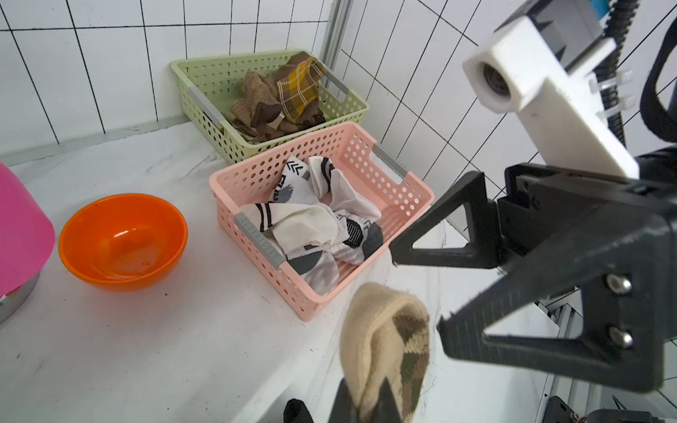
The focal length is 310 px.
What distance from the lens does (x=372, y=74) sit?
685 millimetres

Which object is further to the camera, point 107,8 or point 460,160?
point 460,160

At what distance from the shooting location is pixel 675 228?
0.09 m

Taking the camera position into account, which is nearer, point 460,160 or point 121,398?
point 121,398

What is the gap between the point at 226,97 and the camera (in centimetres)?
61.8

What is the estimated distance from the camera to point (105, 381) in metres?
0.31

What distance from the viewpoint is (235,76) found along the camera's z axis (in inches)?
23.92

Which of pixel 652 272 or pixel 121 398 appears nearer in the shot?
pixel 652 272

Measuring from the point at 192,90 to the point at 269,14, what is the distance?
0.716ft

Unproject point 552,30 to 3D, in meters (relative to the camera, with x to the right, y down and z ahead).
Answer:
(0.086, -0.068, 0.119)

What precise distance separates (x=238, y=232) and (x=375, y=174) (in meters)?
0.27

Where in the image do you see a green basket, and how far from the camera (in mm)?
(207, 79), 569 mm

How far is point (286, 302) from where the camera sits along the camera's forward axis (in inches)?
16.08

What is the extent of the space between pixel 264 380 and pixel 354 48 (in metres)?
0.64

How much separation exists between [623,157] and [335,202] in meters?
0.41

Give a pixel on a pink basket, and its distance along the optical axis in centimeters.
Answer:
[405,186], 53.5 centimeters

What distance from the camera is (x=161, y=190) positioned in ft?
1.48

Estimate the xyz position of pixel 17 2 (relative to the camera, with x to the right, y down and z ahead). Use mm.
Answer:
(-350, -214, 363)

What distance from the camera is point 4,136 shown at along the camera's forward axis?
0.43 metres
